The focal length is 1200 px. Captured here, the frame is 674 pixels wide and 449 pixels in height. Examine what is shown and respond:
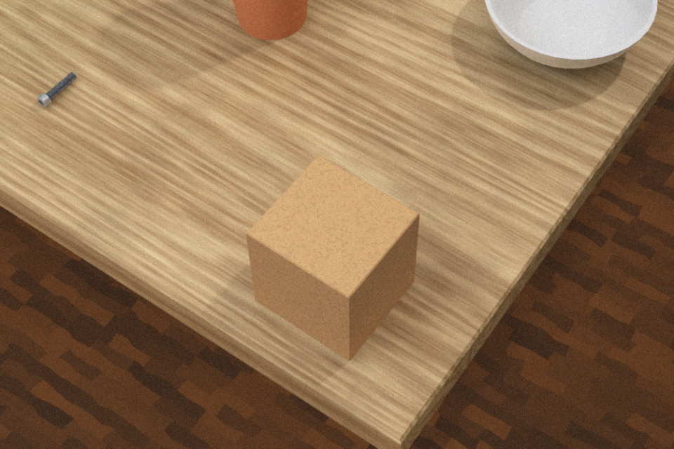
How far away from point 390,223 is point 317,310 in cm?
6.6

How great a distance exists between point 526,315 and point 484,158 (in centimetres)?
77.7

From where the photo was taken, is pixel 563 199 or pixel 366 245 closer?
pixel 366 245

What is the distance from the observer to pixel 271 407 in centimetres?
147.9

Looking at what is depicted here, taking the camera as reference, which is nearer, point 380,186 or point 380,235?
point 380,235

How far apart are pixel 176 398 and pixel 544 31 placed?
80.1cm

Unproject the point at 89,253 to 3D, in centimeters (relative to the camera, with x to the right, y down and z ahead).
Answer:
(-16.0, 1.9, 77.8)

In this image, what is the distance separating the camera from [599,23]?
0.86m

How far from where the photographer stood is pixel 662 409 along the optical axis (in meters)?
1.47

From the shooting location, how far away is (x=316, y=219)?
68.3 cm

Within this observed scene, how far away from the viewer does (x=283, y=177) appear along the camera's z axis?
0.79 m

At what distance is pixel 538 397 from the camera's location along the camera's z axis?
1482 mm

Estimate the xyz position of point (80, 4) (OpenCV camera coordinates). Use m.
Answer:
(-0.188, -0.161, 0.882)

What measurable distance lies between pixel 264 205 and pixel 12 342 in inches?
33.53

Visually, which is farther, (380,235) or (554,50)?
(554,50)

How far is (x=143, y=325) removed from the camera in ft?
5.07

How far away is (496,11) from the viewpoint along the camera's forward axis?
0.84 meters
